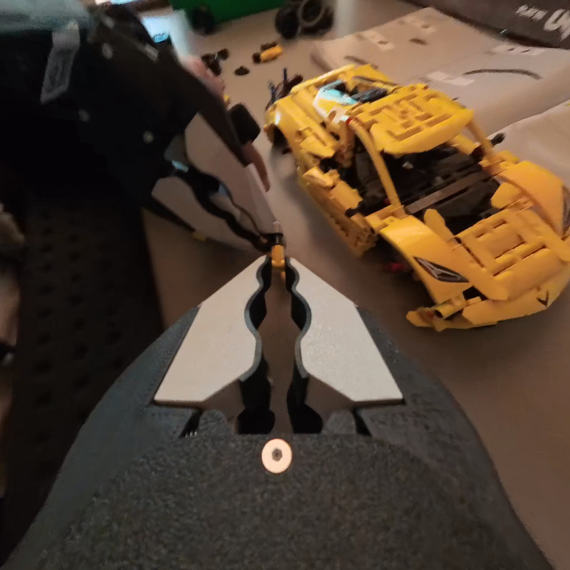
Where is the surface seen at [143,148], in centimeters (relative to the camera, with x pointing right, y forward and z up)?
(-9.2, 15.9, 8.9)

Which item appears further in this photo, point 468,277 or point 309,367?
point 468,277

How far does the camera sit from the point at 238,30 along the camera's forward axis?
405 mm

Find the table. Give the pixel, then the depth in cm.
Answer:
[484, 396], 15.3 cm

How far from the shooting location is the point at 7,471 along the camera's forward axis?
0.455 ft

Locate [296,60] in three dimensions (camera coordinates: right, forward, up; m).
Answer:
(0.015, 0.349, 0.315)

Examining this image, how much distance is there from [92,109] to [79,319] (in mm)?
140

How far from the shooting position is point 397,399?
64 millimetres

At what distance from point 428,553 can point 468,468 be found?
0.021m

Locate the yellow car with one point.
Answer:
[433, 195]

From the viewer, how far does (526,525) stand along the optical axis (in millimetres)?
126

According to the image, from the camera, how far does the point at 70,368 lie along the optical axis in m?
0.162

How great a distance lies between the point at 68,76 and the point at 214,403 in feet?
0.635

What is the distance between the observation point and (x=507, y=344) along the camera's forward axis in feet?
0.539

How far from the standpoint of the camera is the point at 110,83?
0.468 ft

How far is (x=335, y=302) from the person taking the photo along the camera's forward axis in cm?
9.8

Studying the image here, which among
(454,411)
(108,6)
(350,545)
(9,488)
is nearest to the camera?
(350,545)

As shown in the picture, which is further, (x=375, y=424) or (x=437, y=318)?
(x=437, y=318)

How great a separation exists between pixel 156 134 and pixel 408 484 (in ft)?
0.656
